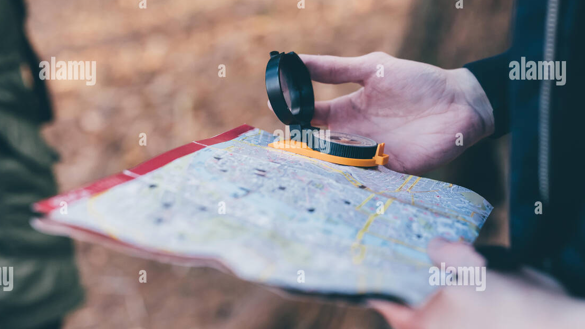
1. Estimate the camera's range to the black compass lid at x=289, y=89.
400 millimetres
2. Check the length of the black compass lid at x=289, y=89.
62 millimetres
